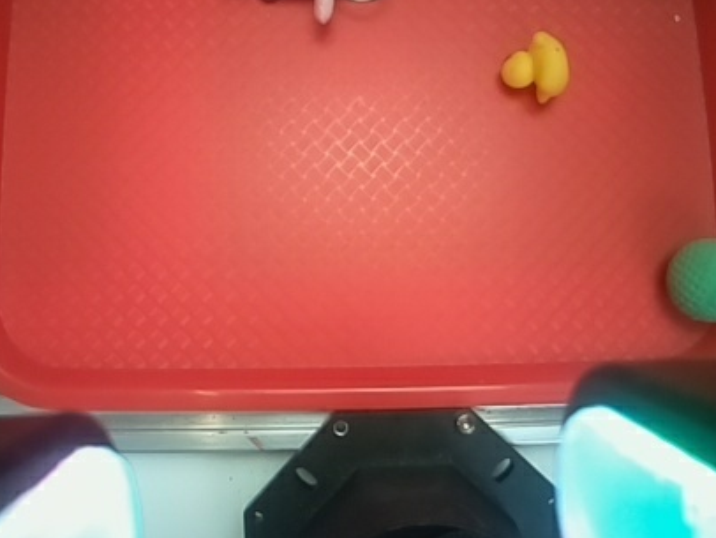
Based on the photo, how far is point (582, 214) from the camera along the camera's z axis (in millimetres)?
303

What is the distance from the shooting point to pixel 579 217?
30.3 cm

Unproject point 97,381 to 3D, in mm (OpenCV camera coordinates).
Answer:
(-130, 57, 290)

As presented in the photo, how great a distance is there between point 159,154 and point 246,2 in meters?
0.09

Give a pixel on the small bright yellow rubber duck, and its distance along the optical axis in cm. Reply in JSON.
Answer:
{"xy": [537, 66], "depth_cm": 28.0}

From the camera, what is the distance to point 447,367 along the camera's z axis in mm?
300

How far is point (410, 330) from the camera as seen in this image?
300mm

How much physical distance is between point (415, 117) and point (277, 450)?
187 millimetres

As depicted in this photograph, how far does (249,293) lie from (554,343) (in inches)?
6.26

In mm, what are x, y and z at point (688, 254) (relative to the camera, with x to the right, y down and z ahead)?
(168, -7, 291)

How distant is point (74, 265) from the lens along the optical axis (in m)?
0.30

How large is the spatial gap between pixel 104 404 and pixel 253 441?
7.6 cm

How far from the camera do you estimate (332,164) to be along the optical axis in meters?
0.30

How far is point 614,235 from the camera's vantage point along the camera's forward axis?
30.3cm

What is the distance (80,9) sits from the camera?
30.3 cm
